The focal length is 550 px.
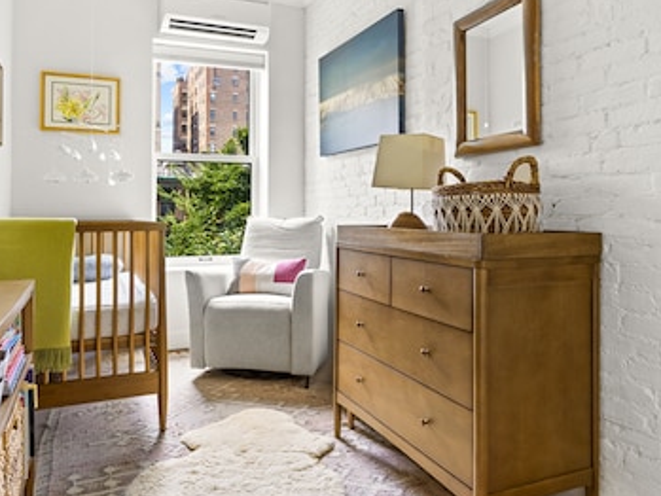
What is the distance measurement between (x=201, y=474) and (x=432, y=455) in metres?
0.89

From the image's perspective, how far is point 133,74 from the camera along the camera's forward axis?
393cm

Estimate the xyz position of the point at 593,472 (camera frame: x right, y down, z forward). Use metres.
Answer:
(0.82, 0.71, 1.79)

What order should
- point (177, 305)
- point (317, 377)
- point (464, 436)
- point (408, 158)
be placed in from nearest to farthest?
point (464, 436), point (408, 158), point (317, 377), point (177, 305)

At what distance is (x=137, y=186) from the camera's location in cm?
396

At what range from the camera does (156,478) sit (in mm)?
2041

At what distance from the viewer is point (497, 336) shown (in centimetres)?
160

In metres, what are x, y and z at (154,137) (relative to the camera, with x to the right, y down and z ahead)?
(-1.33, -0.84, 4.07)

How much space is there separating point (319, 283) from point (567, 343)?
66.0 inches

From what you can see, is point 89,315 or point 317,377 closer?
point 89,315

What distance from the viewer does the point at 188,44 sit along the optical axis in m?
4.11

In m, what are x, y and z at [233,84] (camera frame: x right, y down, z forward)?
(-0.78, -1.32, 4.38)

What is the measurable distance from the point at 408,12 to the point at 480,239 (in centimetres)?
195

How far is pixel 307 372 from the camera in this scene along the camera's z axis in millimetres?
3172

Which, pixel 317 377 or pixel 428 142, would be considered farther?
pixel 317 377

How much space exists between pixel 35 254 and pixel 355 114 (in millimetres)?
2129

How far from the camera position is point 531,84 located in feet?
6.66

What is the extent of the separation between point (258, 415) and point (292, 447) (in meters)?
0.40

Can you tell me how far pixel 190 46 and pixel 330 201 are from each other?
1.63 m

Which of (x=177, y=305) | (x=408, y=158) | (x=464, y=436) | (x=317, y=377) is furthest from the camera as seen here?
(x=177, y=305)

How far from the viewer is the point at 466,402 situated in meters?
1.63

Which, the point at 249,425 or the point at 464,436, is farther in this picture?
the point at 249,425

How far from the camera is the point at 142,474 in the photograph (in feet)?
6.81
